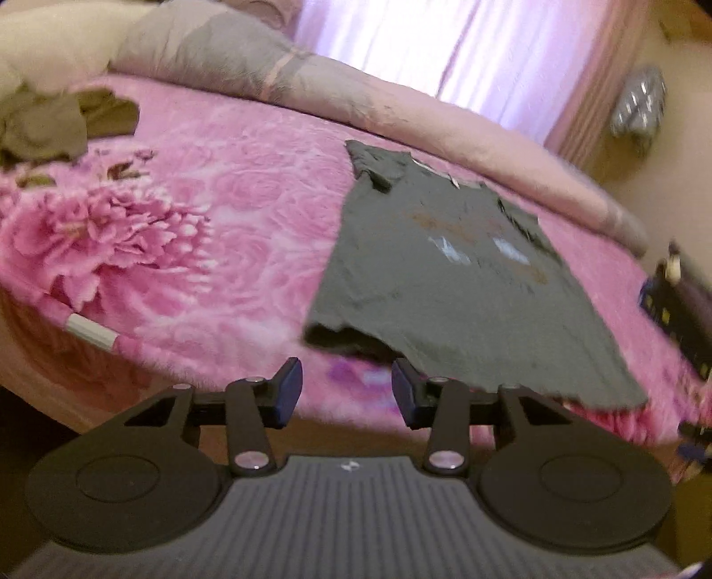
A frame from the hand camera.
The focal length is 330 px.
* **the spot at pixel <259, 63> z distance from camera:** 679 millimeters.
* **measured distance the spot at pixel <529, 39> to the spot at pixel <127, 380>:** 2249 millimeters.
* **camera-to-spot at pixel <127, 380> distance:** 205 millimeters.
